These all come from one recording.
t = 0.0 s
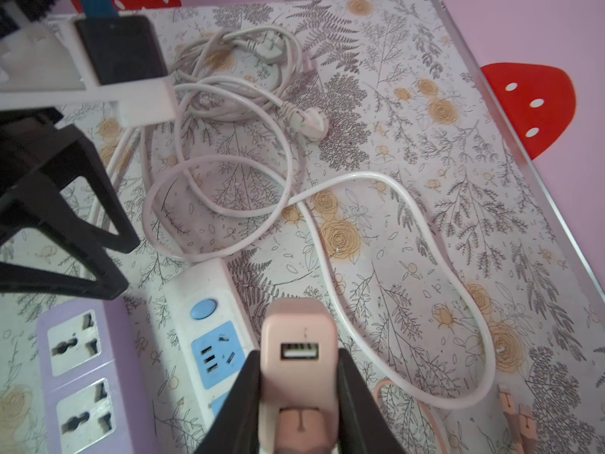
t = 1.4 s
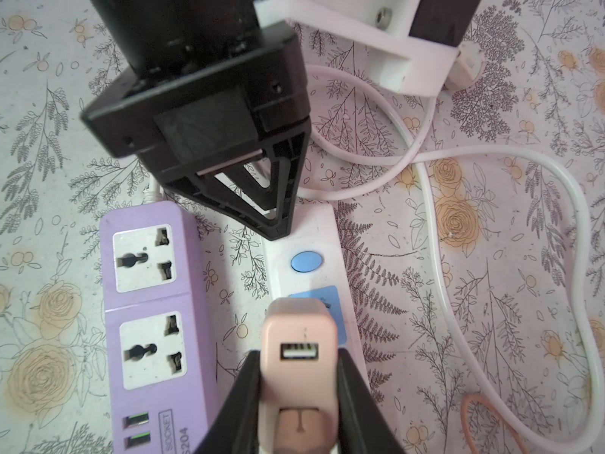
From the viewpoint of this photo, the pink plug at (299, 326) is 3.3 inches away.
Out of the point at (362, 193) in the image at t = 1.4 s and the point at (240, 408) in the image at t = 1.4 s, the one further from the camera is the point at (362, 193) in the image at t = 1.4 s.
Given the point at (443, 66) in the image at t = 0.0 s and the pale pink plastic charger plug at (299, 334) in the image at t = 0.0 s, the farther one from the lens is the point at (443, 66) in the image at t = 0.0 s.
